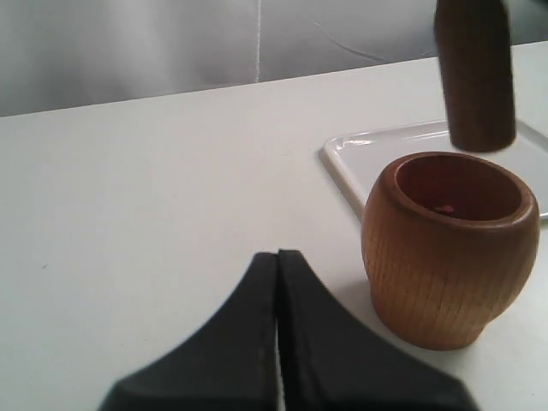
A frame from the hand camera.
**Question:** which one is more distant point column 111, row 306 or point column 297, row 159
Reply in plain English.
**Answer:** As for point column 111, row 306 and point column 297, row 159, the farther away is point column 297, row 159.

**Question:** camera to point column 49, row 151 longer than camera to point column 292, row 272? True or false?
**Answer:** True

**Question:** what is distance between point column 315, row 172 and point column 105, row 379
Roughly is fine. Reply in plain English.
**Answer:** From point column 315, row 172 to point column 105, row 379 it is 269 millimeters.

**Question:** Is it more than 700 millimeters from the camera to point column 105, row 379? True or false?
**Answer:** False

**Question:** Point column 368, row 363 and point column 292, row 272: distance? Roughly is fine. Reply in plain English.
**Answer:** distance from point column 368, row 363 to point column 292, row 272 is roughly 40 millimeters

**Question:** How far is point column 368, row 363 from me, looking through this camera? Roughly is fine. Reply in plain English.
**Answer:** Relative to the camera, point column 368, row 363 sits at a depth of 63 millimeters.

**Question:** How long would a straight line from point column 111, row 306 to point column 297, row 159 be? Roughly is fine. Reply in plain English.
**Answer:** The estimated distance from point column 297, row 159 to point column 111, row 306 is 240 millimeters.

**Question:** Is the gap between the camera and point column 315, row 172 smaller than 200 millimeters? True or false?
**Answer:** False

